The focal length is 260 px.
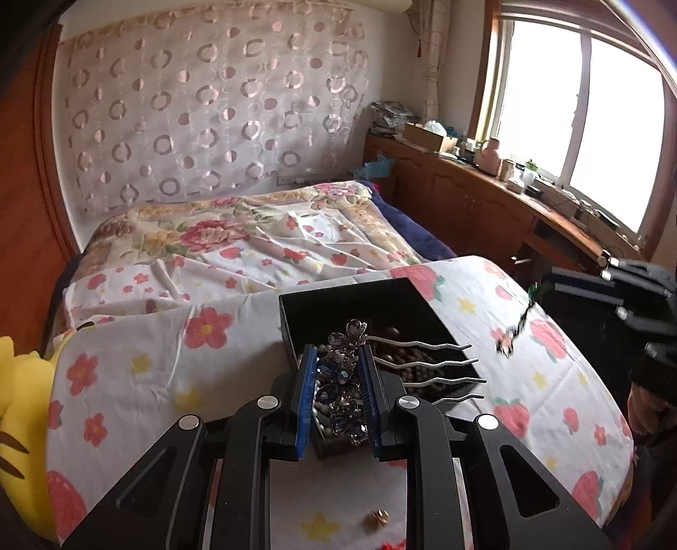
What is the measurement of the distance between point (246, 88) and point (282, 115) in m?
0.343

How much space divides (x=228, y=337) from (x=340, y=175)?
2026 millimetres

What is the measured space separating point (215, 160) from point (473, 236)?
176.4 cm

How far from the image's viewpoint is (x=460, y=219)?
1392 mm

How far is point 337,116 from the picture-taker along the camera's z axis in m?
1.685

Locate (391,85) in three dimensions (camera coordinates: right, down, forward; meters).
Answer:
(0.447, -1.700, 1.669)

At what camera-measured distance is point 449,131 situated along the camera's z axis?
1559mm

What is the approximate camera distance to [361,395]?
11.3cm

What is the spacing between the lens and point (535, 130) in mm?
1126

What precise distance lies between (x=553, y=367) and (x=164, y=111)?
208.1 centimetres

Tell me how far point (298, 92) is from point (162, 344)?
1.909 metres

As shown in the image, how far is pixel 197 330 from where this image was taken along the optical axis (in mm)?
241

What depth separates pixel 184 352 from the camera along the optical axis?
0.219 m

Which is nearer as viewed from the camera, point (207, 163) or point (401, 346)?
point (401, 346)

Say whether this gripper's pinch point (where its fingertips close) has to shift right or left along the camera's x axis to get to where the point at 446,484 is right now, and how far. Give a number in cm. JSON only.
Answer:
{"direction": "right", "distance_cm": 2.6}

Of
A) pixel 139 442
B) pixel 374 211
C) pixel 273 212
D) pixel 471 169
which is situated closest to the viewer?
pixel 139 442

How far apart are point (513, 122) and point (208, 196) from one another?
230.1 cm

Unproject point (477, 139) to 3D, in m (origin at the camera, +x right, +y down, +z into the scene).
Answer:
(1.020, -1.086, 1.483)

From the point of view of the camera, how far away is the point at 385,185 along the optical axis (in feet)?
5.735

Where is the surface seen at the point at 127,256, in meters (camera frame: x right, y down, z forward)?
(-0.738, -0.110, 0.687)

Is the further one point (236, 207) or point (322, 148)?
point (322, 148)

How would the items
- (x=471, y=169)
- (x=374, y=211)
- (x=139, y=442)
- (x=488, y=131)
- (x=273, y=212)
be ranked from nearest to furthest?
(x=139, y=442)
(x=273, y=212)
(x=374, y=211)
(x=471, y=169)
(x=488, y=131)

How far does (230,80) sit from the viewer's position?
47.24 inches

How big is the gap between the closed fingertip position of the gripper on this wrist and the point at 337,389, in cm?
1.8

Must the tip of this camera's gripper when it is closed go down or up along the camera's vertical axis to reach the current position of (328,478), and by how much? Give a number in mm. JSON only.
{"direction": "down", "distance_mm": 105}

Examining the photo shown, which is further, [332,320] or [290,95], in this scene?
[290,95]

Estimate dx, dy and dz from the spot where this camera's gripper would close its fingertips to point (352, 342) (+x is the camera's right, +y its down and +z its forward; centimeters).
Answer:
(0.8, -0.7, 0.2)
